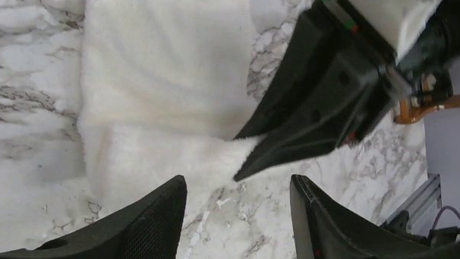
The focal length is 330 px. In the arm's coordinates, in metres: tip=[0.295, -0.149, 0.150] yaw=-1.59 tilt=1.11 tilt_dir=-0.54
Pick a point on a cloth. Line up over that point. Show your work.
Cloth: at (168, 106)
Going straight down, the gripper lands at: (148, 171)
Error right in the image ≈ 0.046 m
Error up in the image ≈ 0.048 m
Image right, in the arm's axes = (cos(yaw), sin(yaw)) = (cos(-1.59), sin(-1.59)) = (-0.019, -1.000)
Image up, in the arm's axes = (-sin(yaw), cos(yaw)) = (1.000, -0.019)
Move = error right · image right + error up · image up = 0.046 · (-0.019, -1.000) + 0.048 · (1.000, -0.019) = (0.047, -0.047) m
Target = tip + move = (0.295, -0.149) + (0.047, -0.047) = (0.342, -0.196) m
Length of the move = √(0.047² + (-0.047)²) = 0.066 m
Lined up before the move (within 0.02 m)? 0.066 ≥ 0.02, so no
